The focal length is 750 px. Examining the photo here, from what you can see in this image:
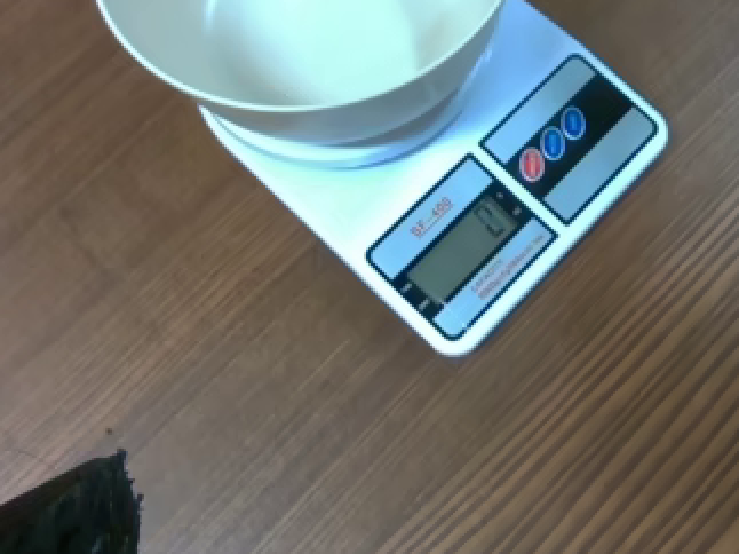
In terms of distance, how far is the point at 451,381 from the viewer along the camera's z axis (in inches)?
12.95

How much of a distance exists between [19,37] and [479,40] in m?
0.269

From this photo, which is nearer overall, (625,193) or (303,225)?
(625,193)

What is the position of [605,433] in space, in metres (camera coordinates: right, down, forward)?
(0.102, 0.068, 0.312)

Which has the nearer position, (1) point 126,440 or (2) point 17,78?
(1) point 126,440

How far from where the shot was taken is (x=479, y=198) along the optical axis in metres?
0.328

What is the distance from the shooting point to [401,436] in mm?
326

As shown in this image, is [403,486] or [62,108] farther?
[62,108]

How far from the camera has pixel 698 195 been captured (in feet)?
1.091

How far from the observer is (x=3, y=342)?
0.369 metres

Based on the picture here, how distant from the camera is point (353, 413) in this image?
13.09 inches

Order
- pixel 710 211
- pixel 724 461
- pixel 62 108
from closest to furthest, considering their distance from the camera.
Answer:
pixel 724 461, pixel 710 211, pixel 62 108

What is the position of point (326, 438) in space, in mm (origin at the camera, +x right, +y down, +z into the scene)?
(-17, 69, 331)

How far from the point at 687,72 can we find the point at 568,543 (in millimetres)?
233

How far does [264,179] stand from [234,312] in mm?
62

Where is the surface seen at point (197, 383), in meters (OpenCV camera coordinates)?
(-0.074, 0.047, 0.348)

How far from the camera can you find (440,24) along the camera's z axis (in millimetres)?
330

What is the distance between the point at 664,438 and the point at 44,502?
0.277 m

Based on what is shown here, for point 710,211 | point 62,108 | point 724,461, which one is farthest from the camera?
point 62,108

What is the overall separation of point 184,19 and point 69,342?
0.153m

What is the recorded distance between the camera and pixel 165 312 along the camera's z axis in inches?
14.17

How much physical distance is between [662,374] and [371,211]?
0.147 meters

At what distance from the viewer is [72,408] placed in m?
0.354
